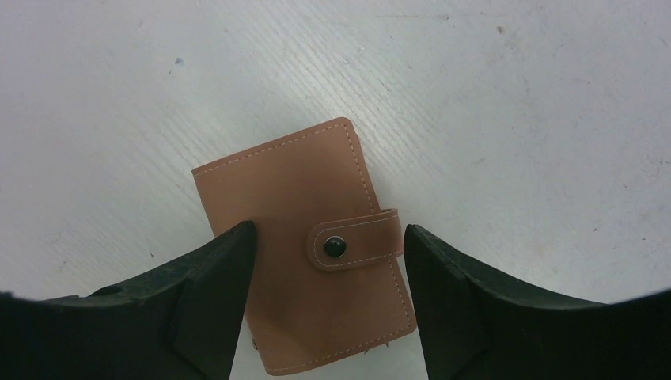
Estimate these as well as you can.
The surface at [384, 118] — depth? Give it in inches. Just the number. 6.4
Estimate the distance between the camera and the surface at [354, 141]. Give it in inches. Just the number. 5.7
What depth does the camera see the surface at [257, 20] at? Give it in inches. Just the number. 6.1
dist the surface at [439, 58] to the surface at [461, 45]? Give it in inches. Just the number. 0.5
